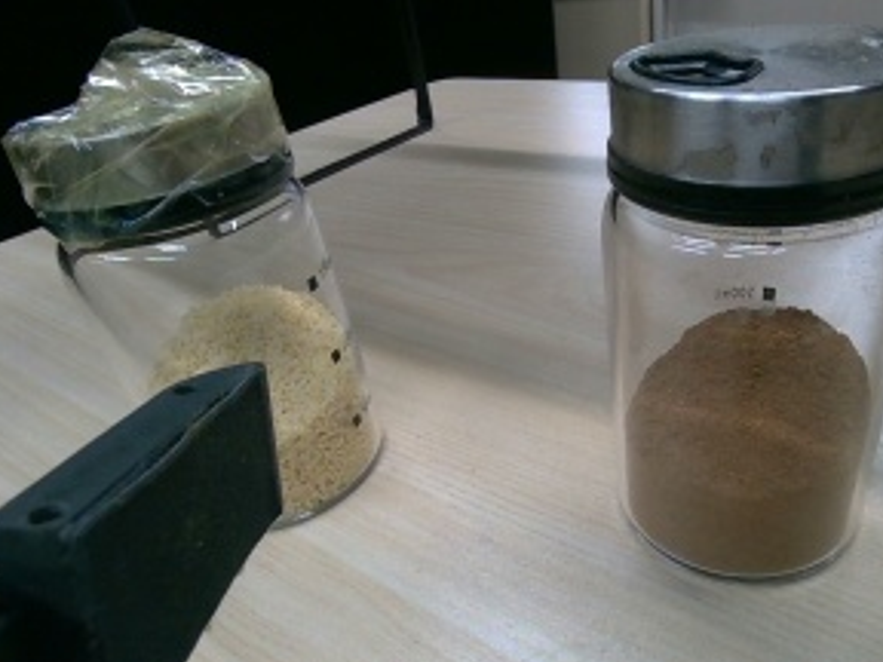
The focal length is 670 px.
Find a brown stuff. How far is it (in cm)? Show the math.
Location: (749, 409)
Edges: (626, 441), (863, 441)
Size in the image = 863 − 626 = 237 px
Real size ≈ 4.8 cm
Depth = focal length × real size ÷ size in the image = 670 × 4.8 ÷ 237 = 13.6 cm
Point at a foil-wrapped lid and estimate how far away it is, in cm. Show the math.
Location: (167, 148)
Edges: (22, 183), (269, 82)
Size in the image = √((269 − 22)² + (183 − 82)²) = 267 px
Real size ≈ 5.4 cm
Depth = focal length × real size ÷ size in the image = 670 × 5.4 ÷ 267 = 13.6 cm
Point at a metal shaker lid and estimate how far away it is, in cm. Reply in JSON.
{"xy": [771, 117], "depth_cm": 9.7}
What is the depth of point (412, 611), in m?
0.156
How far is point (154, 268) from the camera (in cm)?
14.1
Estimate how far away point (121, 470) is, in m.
0.062
